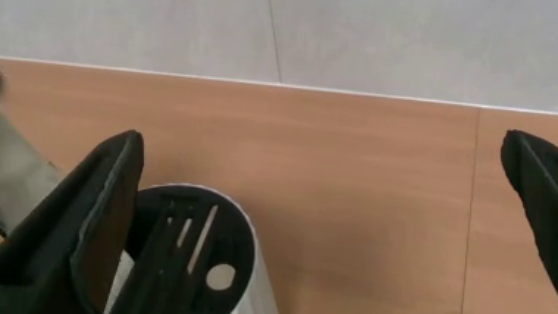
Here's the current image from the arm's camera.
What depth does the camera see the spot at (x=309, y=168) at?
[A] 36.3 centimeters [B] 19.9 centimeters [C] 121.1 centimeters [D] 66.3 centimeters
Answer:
[D] 66.3 centimeters
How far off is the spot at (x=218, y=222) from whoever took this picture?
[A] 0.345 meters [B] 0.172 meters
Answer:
[A] 0.345 meters
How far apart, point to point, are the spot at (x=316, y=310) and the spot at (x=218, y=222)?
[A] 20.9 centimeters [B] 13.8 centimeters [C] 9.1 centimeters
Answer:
[A] 20.9 centimeters
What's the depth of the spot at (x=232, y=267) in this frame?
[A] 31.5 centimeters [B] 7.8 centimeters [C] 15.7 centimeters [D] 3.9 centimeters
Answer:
[A] 31.5 centimeters
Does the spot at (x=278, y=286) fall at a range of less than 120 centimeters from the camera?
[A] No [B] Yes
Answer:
[B] Yes
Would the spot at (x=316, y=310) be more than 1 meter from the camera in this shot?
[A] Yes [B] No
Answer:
[B] No
